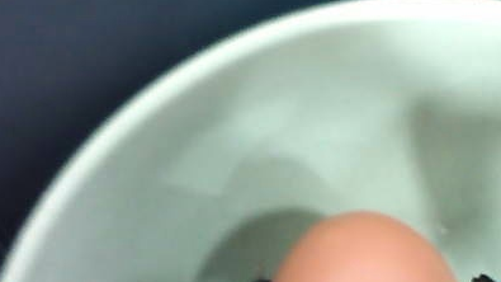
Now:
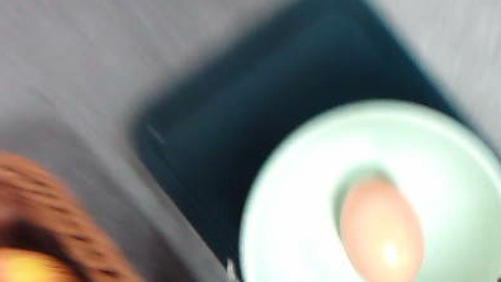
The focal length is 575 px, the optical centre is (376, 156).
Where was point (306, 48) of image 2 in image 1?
out of view
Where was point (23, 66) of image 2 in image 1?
out of view
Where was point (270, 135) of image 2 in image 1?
[158, 47]
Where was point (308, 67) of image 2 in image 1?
out of view
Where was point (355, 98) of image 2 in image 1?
out of view
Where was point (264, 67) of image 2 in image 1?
out of view
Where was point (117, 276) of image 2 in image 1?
out of view
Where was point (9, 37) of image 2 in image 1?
out of view
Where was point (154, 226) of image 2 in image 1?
out of view
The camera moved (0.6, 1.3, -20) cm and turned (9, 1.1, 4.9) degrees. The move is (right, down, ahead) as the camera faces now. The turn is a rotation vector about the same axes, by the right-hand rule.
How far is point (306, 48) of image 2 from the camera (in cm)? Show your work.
Same point in image 1: out of view, so can't triangulate
Estimated depth ≈ 34.8 cm
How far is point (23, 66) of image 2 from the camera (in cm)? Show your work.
Same point in image 1: out of view, so can't triangulate
Estimated depth ≈ 33.4 cm
